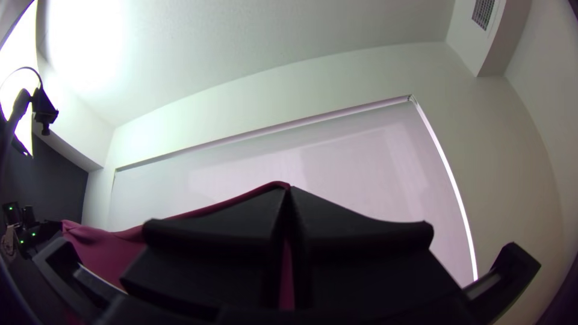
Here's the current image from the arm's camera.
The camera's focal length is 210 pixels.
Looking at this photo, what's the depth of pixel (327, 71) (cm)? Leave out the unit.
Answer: 105.6
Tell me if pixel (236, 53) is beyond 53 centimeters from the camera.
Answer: Yes.
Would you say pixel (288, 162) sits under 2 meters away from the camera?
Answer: Yes.
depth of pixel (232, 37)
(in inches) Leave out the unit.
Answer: 37.0
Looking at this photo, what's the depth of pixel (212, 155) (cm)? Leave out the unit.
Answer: 93.4
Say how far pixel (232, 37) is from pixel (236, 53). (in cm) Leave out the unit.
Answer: 10.8
